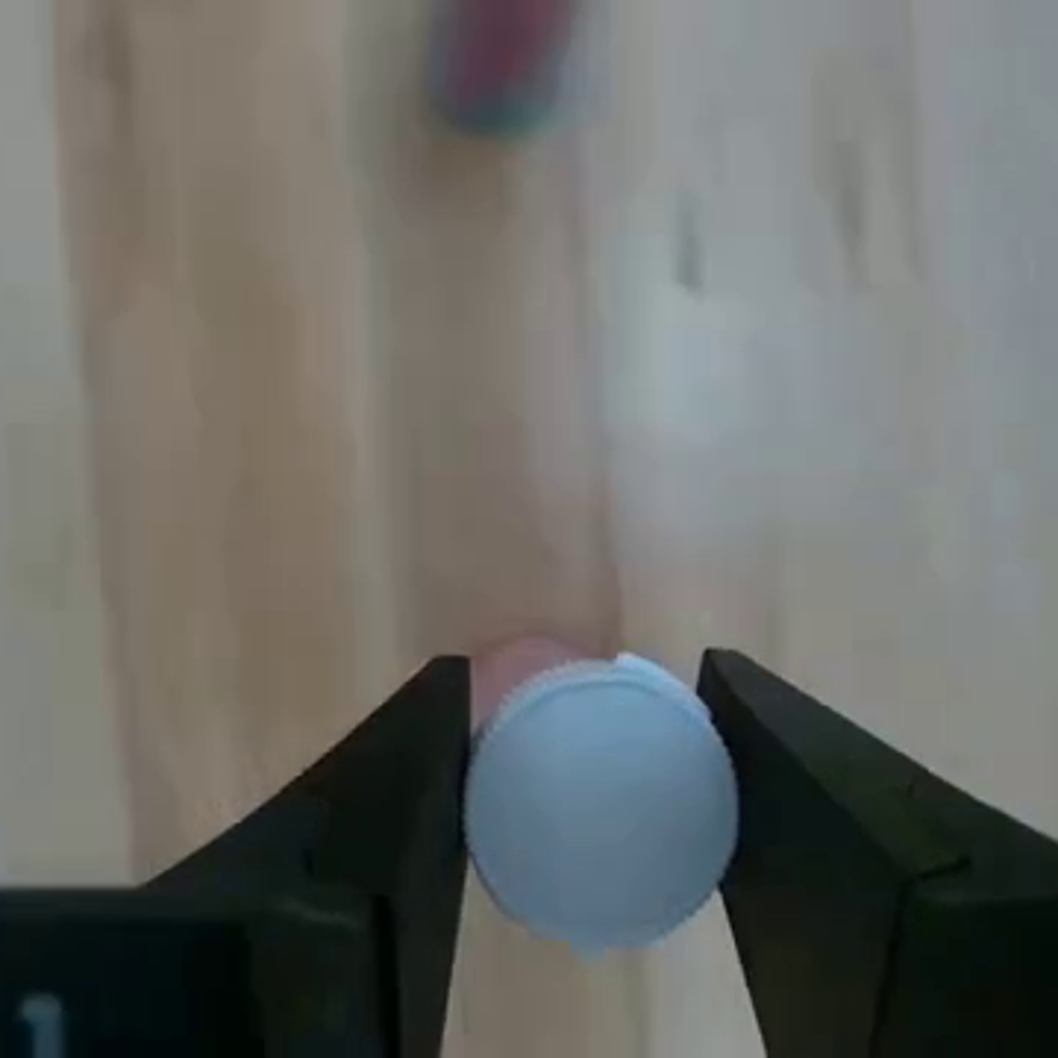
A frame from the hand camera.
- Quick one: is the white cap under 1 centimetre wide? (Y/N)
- N
